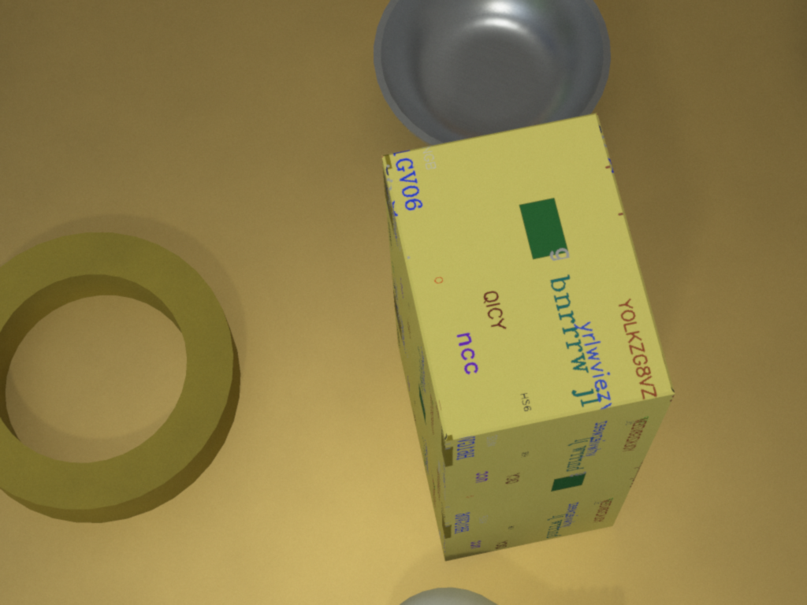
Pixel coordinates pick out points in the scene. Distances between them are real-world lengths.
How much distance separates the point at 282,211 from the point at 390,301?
6.0cm

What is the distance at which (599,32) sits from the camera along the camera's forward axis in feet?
2.161

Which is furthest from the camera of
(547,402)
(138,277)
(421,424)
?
(138,277)

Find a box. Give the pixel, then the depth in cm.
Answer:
[522,332], 45.6 cm

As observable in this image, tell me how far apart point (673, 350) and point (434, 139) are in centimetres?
12.7

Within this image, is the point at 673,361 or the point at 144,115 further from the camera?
the point at 144,115

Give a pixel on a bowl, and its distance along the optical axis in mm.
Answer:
(489, 64), 681 mm

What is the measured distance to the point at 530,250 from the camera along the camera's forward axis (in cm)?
46.5

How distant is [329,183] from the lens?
0.668 m

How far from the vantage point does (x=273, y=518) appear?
0.621m

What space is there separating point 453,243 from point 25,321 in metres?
0.241

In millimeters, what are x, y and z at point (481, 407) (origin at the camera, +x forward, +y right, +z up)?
(449, 22, -29)

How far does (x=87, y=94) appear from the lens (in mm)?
685

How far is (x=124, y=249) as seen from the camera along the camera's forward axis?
0.634 meters

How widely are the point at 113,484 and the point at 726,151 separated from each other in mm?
284

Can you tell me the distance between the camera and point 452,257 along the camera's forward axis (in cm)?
46.5

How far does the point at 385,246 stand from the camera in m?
0.658

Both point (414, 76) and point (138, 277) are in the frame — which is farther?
point (414, 76)

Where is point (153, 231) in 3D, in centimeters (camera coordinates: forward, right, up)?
(66.3, -10.3, 2.9)
